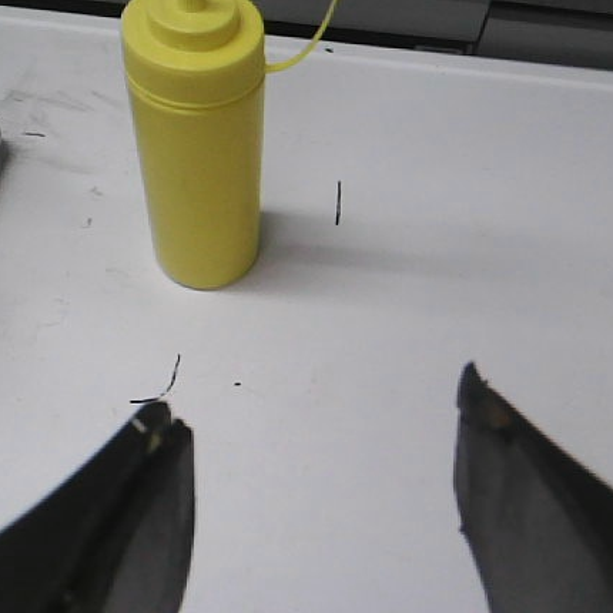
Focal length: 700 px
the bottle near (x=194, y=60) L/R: left
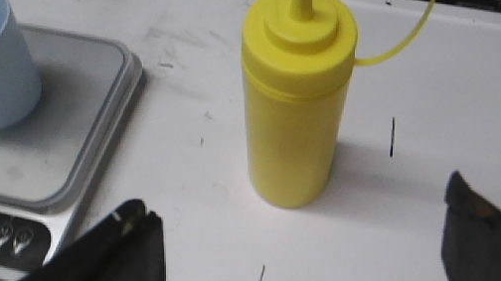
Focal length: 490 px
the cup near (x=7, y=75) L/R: left
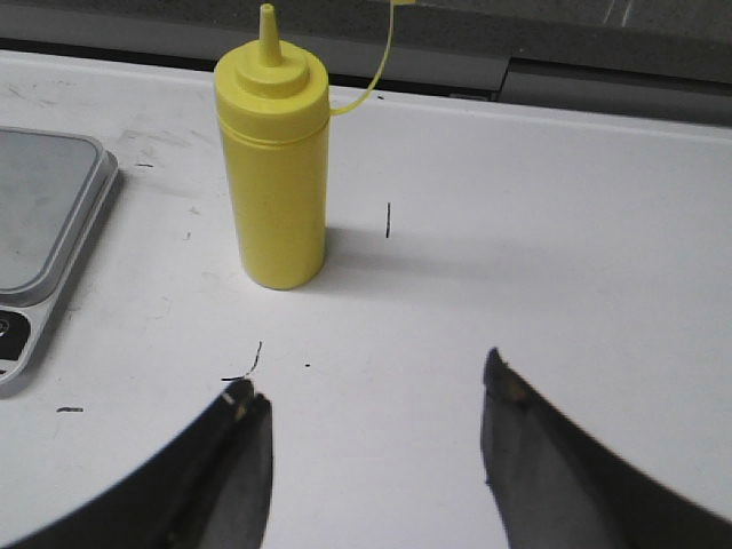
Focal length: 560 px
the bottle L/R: left
